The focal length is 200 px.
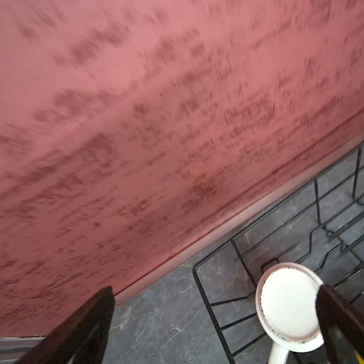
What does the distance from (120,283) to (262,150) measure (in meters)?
0.38

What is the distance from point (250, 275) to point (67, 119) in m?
0.33

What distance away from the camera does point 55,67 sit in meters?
0.17

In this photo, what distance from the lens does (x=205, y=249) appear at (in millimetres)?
407

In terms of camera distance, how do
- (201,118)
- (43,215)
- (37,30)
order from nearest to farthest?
(37,30) → (201,118) → (43,215)

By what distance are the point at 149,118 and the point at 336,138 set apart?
1.226 ft

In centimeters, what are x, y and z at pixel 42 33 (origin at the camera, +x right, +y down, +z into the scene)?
(-9.4, -9.6, 15.8)

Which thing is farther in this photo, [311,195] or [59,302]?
[59,302]

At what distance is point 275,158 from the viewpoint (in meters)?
0.34

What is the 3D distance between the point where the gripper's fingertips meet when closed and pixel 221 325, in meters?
0.30

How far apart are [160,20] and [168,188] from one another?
0.19 meters

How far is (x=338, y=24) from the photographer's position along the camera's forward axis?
212mm

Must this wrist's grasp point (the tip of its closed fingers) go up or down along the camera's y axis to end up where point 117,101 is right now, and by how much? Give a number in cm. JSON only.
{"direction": "up", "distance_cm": 12.1}

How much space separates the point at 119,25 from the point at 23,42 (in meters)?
0.07

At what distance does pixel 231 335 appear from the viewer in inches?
12.47

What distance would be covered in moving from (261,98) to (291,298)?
0.23m

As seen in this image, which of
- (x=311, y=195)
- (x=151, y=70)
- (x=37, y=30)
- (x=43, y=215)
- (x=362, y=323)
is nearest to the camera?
(x=362, y=323)

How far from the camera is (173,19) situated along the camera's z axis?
17.0cm

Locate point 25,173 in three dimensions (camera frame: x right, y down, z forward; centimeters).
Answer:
(-14.8, -0.8, 22.5)

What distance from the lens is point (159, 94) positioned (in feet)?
0.68

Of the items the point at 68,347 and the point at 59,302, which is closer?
the point at 68,347

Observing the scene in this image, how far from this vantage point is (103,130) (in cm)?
21.8

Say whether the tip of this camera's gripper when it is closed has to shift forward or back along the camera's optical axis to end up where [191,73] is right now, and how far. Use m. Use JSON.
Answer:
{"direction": "forward", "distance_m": 0.110}

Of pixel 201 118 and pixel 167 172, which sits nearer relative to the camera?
pixel 201 118

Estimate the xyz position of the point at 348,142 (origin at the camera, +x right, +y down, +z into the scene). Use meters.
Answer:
(0.355, -0.078, 0.382)

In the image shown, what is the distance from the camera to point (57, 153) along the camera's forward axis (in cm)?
22.0

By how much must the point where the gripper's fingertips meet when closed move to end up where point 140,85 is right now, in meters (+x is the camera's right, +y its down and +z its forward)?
(-0.051, -0.135, 0.105)
